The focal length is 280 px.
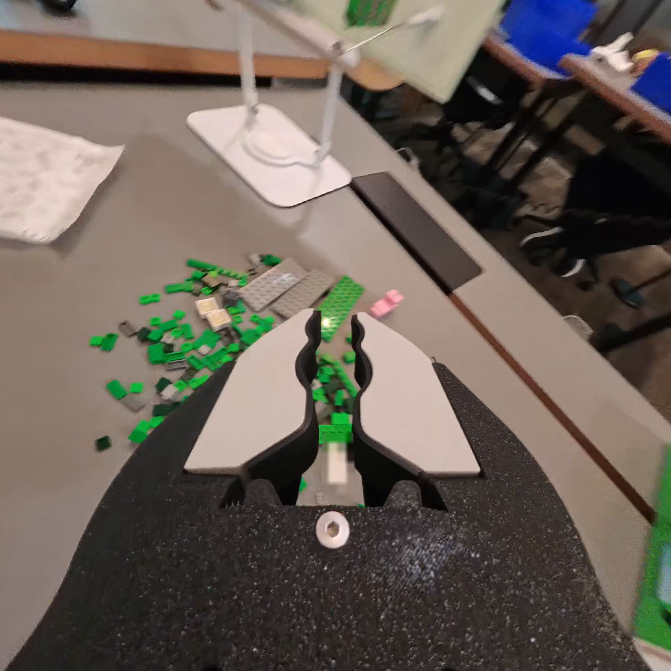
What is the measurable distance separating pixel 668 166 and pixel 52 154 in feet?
5.54

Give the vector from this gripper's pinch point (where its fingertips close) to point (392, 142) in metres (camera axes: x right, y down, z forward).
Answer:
(0.420, -1.406, 1.917)

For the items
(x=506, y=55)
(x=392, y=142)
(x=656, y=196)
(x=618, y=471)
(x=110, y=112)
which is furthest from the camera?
(x=392, y=142)

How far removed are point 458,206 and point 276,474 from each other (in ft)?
6.59

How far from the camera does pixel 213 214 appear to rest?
0.35m

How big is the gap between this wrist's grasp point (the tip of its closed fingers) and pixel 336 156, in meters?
0.46

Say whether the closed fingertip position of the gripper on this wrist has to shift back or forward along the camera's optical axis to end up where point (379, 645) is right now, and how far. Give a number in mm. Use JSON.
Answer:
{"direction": "back", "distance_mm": 105}

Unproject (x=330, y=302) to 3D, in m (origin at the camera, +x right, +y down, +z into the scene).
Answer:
(-0.006, -0.039, 0.329)

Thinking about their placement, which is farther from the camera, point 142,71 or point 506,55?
point 506,55

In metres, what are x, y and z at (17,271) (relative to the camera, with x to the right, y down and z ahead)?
(-0.284, -0.057, 0.252)

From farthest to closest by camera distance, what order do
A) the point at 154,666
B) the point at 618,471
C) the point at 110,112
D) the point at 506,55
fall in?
the point at 506,55
the point at 110,112
the point at 618,471
the point at 154,666

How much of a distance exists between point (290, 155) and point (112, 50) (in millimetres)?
271

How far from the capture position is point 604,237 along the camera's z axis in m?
1.46

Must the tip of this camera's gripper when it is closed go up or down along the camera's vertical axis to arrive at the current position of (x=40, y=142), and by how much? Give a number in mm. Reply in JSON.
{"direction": "up", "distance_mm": 199}

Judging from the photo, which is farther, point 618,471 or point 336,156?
point 336,156

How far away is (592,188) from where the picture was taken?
1314 mm

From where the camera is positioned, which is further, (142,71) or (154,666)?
(142,71)

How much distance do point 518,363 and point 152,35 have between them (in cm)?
70.4

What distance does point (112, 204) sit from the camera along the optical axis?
0.31 meters

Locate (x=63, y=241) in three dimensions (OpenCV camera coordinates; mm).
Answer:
(-268, -93, 277)

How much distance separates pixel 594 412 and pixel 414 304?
27.9cm

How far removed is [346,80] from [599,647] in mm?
2610

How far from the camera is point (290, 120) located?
499 mm

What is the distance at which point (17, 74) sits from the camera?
1.205ft

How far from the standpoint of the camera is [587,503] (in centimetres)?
30.6

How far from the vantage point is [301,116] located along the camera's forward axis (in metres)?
0.52

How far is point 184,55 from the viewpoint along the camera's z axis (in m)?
0.43
